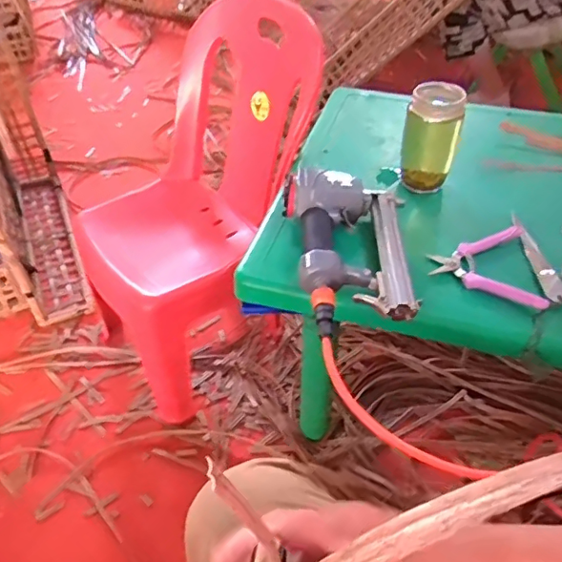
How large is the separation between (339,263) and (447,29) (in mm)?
1961

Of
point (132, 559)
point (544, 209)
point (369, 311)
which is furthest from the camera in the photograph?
point (544, 209)

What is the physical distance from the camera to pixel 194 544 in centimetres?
46.7

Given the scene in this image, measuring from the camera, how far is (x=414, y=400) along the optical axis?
1.11 m

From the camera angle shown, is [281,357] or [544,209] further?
[281,357]

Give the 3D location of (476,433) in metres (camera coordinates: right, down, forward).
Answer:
(0.397, 0.310, 1.058)

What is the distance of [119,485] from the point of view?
3.208 feet

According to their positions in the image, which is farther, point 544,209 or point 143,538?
point 544,209

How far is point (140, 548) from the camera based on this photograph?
0.87 metres

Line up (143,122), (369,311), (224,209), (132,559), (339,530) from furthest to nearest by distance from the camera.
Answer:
(143,122), (224,209), (132,559), (369,311), (339,530)

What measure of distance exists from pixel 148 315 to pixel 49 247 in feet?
2.38

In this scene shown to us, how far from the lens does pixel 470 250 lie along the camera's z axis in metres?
0.71

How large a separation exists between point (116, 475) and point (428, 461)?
0.70 m

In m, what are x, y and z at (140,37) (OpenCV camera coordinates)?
(-0.668, -1.152, 2.659)

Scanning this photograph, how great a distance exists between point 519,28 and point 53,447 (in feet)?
8.34

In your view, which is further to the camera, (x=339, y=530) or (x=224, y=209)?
(x=224, y=209)

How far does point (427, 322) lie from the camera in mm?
644

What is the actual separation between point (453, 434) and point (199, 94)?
2.730 feet

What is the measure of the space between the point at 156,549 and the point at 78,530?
0.14 meters

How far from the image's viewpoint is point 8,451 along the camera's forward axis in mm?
1010

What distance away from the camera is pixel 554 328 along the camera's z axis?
63.1 cm

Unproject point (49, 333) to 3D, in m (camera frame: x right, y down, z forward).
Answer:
(-0.538, 0.124, 1.238)

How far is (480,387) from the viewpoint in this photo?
112.2cm
